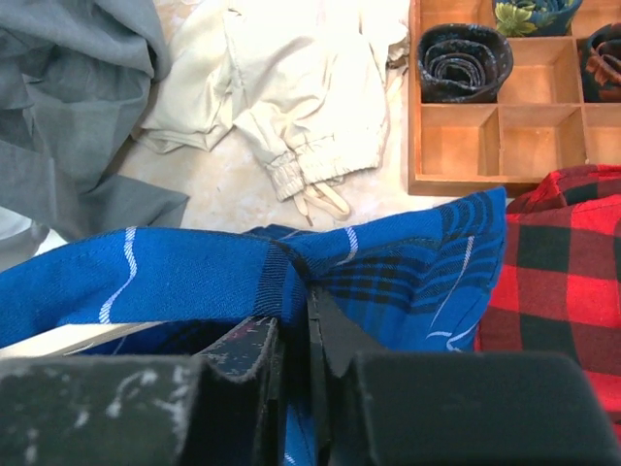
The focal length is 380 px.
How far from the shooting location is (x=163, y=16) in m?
0.540

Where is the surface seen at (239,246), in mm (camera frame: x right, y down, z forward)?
(-23, 3, 124)

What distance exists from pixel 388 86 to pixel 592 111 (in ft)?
0.727

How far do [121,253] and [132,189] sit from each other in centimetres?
38.6

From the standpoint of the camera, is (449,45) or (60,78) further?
(449,45)

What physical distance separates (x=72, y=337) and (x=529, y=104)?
457 millimetres

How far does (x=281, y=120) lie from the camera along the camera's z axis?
0.419 metres

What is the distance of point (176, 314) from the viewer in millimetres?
114

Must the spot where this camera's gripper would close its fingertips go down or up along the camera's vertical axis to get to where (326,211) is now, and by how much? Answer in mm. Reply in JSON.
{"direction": "up", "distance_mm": 49}

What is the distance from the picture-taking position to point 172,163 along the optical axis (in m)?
0.482

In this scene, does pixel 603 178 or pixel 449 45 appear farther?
pixel 449 45

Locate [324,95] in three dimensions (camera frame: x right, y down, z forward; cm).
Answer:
(1.5, -15.3, 41.3)

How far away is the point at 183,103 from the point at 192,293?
402mm

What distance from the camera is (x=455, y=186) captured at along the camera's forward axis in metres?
0.404

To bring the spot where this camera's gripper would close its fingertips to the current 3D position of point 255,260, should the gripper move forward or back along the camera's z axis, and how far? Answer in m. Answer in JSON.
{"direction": "back", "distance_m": 0.027}

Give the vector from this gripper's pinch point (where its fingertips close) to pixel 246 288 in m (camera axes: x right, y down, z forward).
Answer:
(-0.016, -0.004, -0.033)

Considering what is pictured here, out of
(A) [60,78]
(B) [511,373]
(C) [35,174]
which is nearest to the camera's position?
(B) [511,373]

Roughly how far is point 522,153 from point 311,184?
0.244 meters

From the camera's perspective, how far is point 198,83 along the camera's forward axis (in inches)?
18.29

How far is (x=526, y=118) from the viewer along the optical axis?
0.424 metres

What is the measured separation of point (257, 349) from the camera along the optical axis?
0.266 ft

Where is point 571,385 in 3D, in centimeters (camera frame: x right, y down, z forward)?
(2.3, 1.3, 3.4)

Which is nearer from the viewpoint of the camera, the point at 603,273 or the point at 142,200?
the point at 603,273

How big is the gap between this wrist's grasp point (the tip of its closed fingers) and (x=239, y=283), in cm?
3.7

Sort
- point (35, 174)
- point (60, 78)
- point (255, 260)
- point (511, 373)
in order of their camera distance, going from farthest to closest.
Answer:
point (60, 78) → point (35, 174) → point (255, 260) → point (511, 373)

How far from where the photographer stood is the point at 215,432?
1.18 inches

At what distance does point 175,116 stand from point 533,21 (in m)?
0.417
